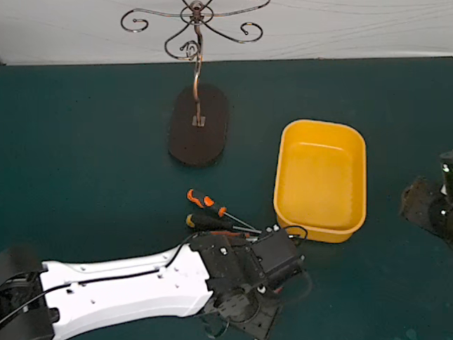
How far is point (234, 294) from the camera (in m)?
0.571
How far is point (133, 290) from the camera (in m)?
0.496
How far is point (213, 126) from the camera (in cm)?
109.3
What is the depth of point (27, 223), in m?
0.933
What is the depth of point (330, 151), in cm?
105.8
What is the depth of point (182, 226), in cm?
95.2
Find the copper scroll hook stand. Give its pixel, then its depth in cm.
(185, 43), 79.6 cm
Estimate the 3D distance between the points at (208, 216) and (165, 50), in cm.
34.7
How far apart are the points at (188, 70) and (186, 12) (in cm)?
13.0
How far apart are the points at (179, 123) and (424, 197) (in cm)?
54.6
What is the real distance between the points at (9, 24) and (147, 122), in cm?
40.3
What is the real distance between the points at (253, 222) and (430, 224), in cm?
34.1
